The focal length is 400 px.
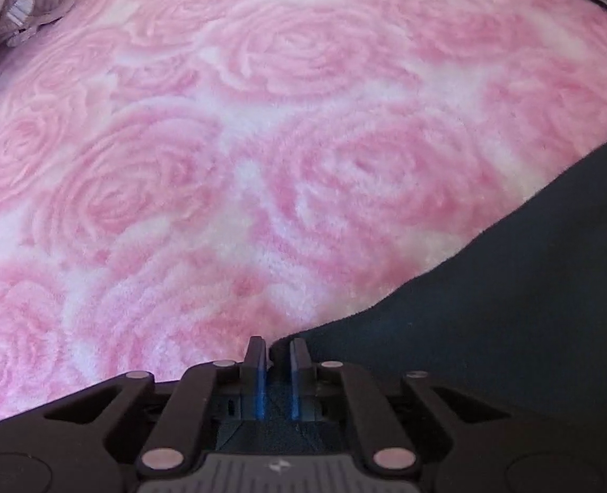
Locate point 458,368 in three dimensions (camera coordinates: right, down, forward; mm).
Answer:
(62, 48, 143)

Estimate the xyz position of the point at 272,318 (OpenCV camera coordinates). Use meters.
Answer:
(-0.013, 0.032, 0.172)

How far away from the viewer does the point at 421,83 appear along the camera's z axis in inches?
8.50

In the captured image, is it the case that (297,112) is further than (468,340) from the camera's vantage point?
Yes

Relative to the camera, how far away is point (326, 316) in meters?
0.169

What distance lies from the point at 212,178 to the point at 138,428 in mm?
153

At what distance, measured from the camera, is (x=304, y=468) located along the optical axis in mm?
60

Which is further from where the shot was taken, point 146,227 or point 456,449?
point 146,227

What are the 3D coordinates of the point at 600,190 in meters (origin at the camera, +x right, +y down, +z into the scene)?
(0.151, -0.029, 0.157)

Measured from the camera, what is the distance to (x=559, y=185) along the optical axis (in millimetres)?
163

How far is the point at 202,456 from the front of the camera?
0.061 metres

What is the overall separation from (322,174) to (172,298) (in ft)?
0.317

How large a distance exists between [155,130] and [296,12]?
140mm

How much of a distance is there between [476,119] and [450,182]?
4.9 centimetres

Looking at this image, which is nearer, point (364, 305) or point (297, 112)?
point (364, 305)

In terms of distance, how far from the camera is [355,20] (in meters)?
0.249

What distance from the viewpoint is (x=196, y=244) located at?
7.57 inches

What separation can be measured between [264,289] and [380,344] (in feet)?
0.194

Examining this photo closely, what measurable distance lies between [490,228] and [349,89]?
11.6cm

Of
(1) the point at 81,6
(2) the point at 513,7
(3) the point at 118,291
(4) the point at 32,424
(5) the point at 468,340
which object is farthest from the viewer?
(1) the point at 81,6

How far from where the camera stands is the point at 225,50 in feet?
0.836

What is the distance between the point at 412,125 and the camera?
204mm

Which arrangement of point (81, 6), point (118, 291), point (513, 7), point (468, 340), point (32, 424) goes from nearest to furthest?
point (32, 424) < point (468, 340) < point (118, 291) < point (513, 7) < point (81, 6)
